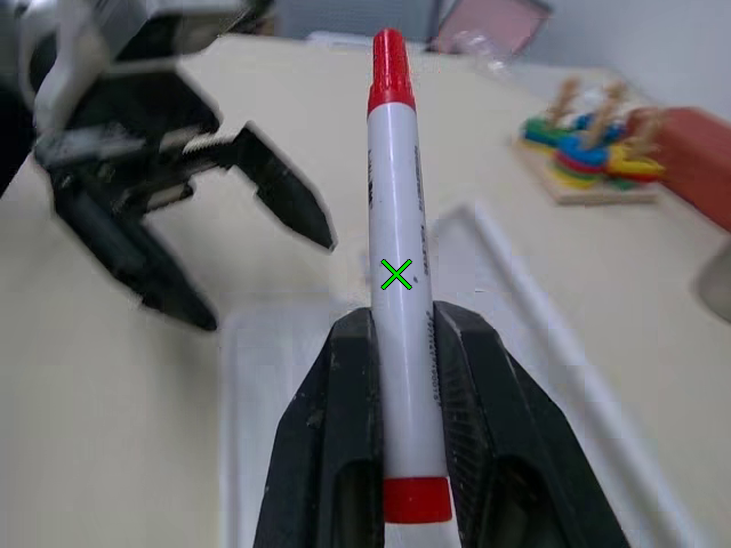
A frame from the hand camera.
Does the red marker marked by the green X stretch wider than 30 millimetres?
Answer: no
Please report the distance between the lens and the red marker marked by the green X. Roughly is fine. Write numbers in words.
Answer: ninety-six millimetres
